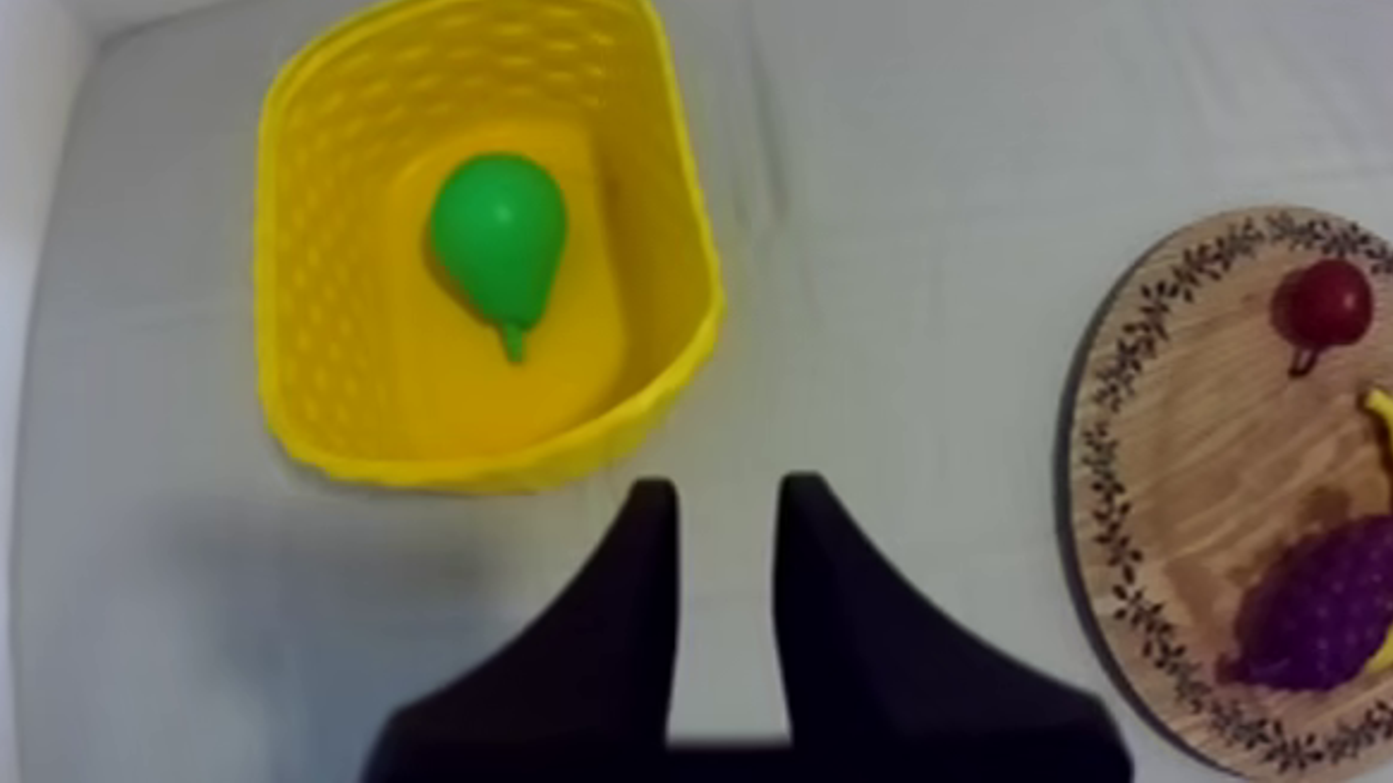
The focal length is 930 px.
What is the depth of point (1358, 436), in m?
0.44
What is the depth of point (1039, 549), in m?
0.43
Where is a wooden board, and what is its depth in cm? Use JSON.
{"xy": [1178, 446], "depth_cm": 44.3}
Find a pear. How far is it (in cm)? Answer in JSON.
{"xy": [501, 231], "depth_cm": 42.0}
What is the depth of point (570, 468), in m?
0.38
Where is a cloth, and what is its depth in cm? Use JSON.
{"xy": [937, 120], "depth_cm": 51.0}
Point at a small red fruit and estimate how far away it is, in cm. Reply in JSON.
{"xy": [1322, 307], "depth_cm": 42.8}
